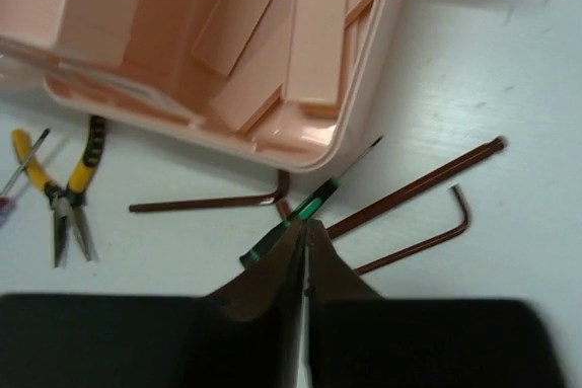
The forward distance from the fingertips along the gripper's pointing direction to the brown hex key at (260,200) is 12.0 cm.
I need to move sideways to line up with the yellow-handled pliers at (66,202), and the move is 24.6 cm to the left.
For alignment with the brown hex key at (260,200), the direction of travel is left.
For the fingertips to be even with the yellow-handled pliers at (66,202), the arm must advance 14.6 cm.
